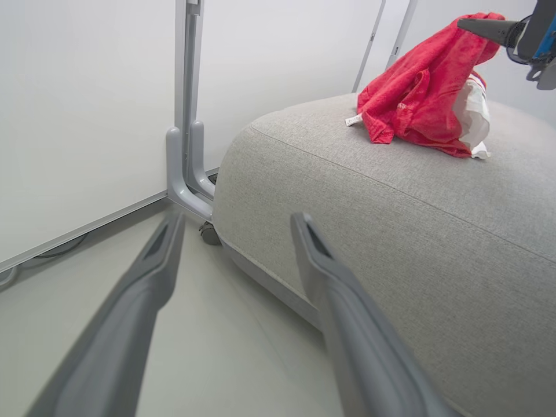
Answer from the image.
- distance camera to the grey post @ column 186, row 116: 657 mm
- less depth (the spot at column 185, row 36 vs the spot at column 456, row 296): the spot at column 456, row 296
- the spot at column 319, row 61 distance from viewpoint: 1067 mm
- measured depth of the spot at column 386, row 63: 1382 mm
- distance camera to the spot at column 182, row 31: 531 mm
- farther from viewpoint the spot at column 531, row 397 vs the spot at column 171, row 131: the spot at column 171, row 131
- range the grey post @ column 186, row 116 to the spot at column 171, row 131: 66 mm
